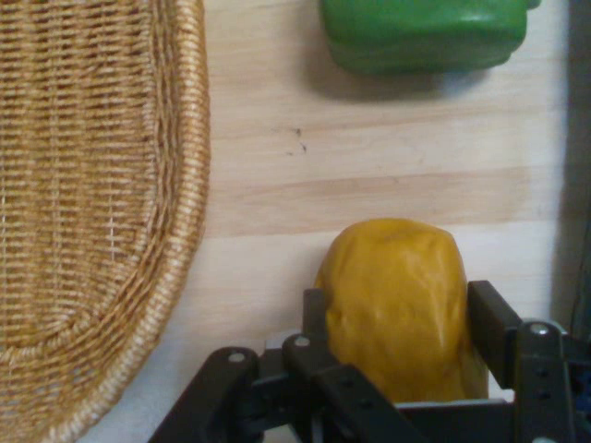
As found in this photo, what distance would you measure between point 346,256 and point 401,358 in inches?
1.46

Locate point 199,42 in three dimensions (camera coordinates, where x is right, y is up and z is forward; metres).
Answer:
(-0.040, 0.074, 0.234)

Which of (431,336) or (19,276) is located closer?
(431,336)

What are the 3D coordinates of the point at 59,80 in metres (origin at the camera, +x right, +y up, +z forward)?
(-0.115, 0.068, 0.275)

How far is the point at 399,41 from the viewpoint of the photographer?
21.5cm

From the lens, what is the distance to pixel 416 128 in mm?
256

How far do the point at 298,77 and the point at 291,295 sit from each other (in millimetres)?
103

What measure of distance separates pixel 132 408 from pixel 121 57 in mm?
168

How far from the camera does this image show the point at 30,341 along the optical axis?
270 mm

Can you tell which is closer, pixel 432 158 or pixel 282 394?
pixel 282 394

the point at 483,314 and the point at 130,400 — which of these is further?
the point at 130,400

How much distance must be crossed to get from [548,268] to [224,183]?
150 millimetres

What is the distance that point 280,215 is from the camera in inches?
10.36

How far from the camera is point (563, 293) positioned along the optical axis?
242 millimetres

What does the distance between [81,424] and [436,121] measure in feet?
0.647

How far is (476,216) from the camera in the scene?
24.9 centimetres

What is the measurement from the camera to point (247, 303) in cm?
26.3

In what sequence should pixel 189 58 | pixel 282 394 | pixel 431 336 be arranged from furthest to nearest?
pixel 189 58, pixel 431 336, pixel 282 394

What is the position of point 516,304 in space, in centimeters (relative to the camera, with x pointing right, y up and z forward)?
(9.6, -3.6, 24.5)

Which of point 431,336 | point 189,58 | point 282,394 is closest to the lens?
point 282,394

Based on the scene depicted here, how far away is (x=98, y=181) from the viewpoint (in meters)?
0.269

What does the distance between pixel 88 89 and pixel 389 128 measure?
0.146 metres

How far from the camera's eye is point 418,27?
0.209 metres
